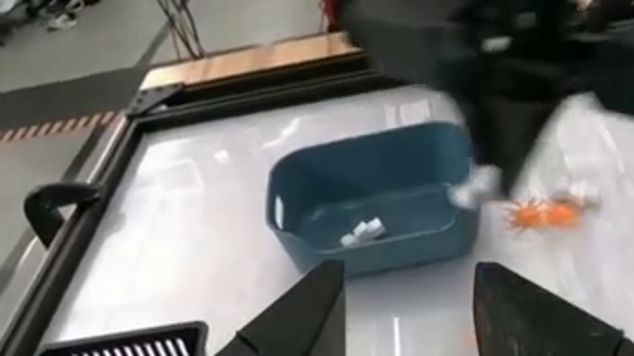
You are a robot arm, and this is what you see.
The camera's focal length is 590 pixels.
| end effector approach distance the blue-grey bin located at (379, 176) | 36.1 centimetres |
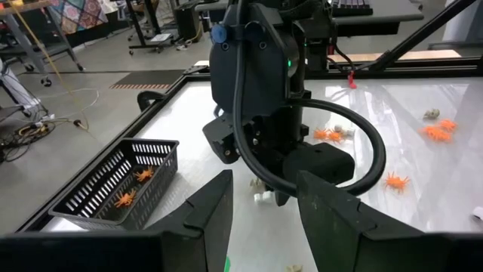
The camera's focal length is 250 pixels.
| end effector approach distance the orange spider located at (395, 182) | 19.3 centimetres |
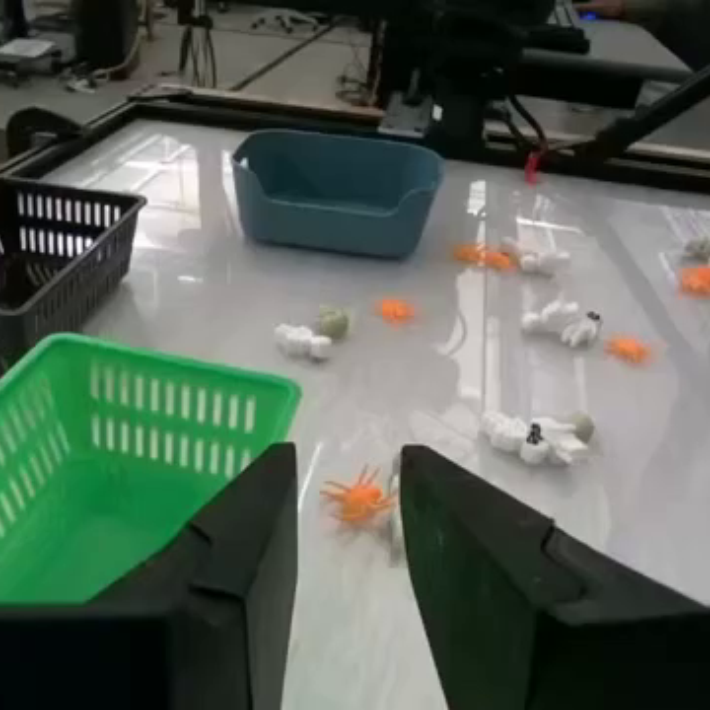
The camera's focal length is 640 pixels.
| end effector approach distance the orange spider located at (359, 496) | 14.6 centimetres |
